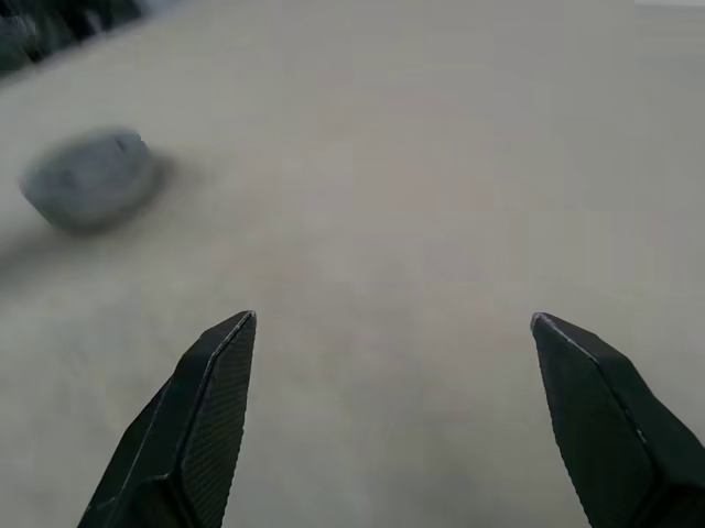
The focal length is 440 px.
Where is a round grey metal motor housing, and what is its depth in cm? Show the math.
Position in the image: (121, 176)
Edges: (41, 214), (145, 145)
Size in pixels = √((145 - 41)² + (214 - 145)²) = 125 px
True size ≈ 9.2 cm
Distance = focal length × true size / size in pixels = 440 × 9.2 / 125 = 32.4 cm
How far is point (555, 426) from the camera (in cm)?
9.0
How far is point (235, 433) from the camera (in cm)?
8.4
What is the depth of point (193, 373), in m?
0.075
